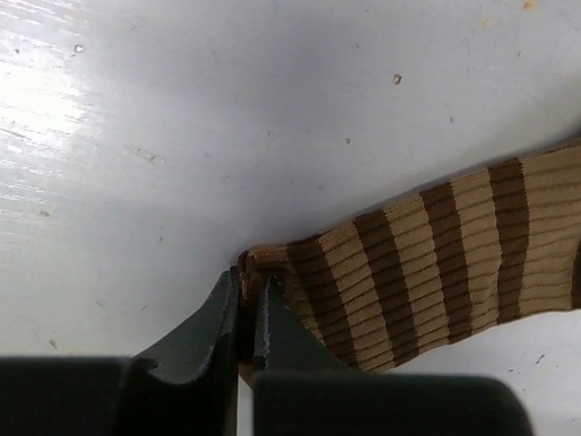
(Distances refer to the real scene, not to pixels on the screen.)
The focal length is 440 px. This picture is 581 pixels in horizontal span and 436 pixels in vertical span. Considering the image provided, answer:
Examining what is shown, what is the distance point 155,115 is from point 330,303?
89 mm

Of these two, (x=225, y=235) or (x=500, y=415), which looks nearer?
(x=500, y=415)

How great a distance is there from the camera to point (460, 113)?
0.474ft

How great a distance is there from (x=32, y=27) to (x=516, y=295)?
191 mm

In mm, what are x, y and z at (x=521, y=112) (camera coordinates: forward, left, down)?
(150, -77, -35)

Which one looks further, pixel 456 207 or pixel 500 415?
pixel 456 207

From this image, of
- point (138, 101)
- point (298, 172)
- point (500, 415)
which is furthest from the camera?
point (298, 172)

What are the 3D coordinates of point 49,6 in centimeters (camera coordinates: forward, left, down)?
(10.3, 5.7, -5.0)

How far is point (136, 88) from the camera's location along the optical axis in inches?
4.60

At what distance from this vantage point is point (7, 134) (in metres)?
0.114

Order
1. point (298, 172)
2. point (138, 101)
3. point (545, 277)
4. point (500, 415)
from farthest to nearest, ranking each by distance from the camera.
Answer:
point (545, 277)
point (298, 172)
point (138, 101)
point (500, 415)

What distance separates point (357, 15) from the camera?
0.401 feet

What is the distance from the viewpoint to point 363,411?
3.1cm

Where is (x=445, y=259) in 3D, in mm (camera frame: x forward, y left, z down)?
(167, -58, 15)

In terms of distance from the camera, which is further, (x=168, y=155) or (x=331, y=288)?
(x=331, y=288)

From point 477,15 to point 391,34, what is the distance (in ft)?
0.087

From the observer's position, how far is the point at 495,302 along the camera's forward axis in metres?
0.184

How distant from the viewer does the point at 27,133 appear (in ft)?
0.378

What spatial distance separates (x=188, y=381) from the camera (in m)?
0.060

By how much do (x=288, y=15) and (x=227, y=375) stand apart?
9.3 centimetres

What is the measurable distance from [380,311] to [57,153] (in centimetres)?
12.3

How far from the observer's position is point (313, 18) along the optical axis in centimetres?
12.0
